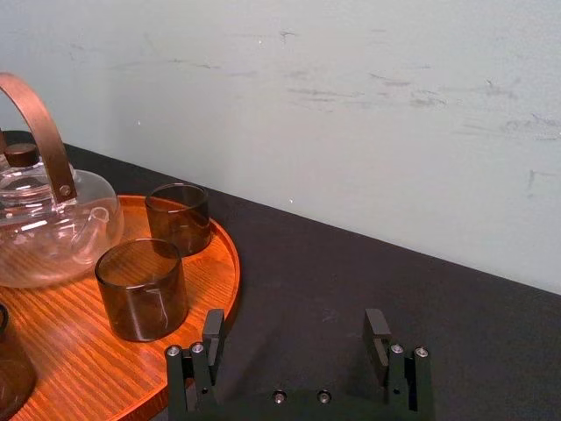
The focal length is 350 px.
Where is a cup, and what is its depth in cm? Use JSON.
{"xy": [145, 285], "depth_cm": 25.1}
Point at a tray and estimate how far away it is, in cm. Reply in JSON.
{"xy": [96, 376], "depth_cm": 25.3}
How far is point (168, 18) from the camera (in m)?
0.473
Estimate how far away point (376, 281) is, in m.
0.364
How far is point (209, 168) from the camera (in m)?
0.547
